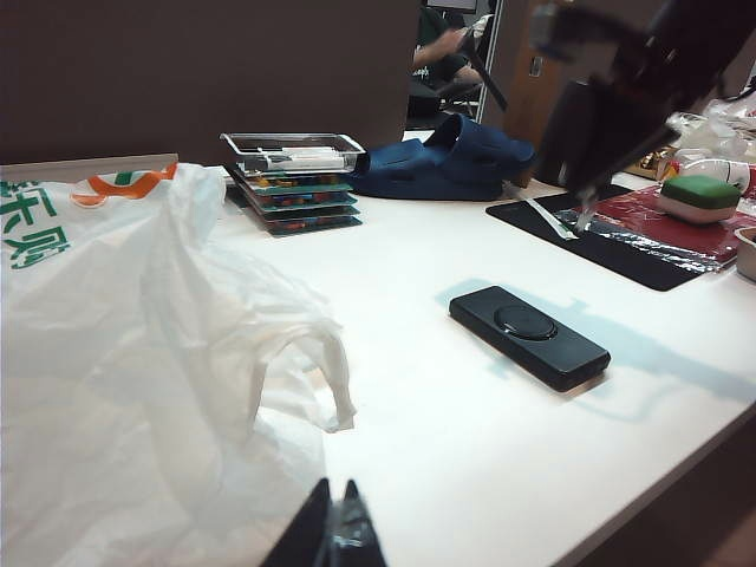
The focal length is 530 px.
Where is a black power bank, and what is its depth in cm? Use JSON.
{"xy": [555, 353], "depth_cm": 45.7}
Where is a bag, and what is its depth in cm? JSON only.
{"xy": [150, 454], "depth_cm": 25.9}
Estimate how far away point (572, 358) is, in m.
0.45
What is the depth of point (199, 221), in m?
0.25
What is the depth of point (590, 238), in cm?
75.4
